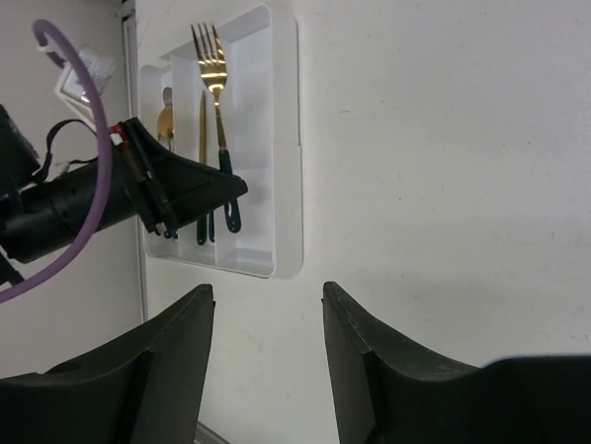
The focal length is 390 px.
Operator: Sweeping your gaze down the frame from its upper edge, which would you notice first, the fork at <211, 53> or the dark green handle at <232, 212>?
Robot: The fork.
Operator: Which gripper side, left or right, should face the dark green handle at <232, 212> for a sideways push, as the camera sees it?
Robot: Left.
